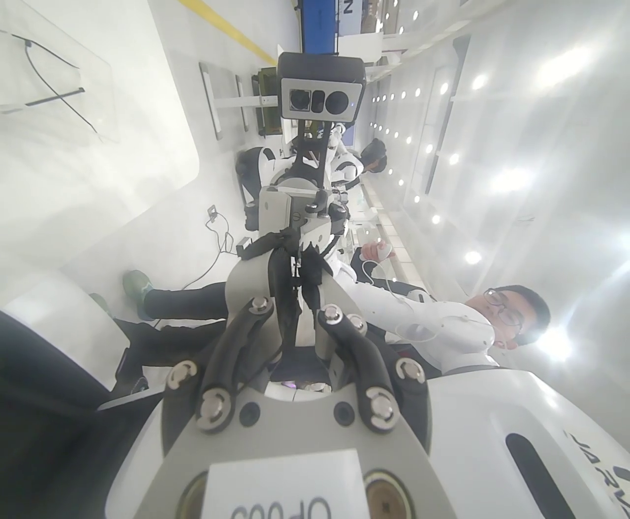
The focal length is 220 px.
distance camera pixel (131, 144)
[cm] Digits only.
34.8
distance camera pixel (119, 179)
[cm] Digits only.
32.9
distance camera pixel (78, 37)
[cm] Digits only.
27.1
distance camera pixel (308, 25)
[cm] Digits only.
454.2
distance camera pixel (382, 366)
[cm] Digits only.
7.2
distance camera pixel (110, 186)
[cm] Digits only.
31.5
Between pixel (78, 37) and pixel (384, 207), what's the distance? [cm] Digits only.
726.7
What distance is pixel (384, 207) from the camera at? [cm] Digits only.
684.2
